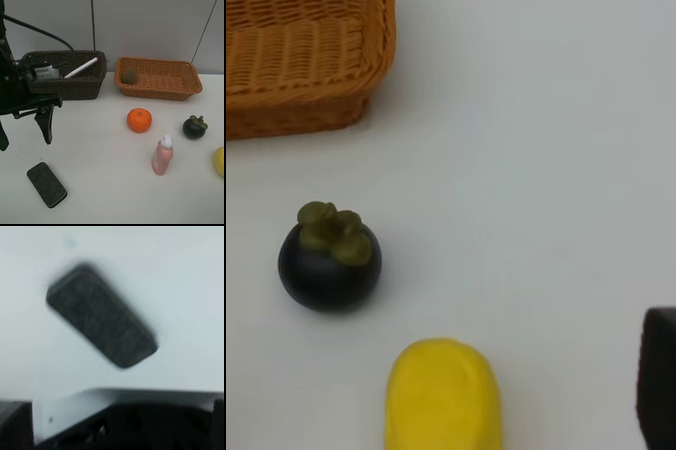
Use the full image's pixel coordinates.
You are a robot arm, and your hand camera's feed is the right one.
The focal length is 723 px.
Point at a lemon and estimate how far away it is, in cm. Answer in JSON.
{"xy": [444, 396], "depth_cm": 33.5}
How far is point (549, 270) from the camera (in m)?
0.446
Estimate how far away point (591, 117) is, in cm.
53.4
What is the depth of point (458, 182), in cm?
50.7
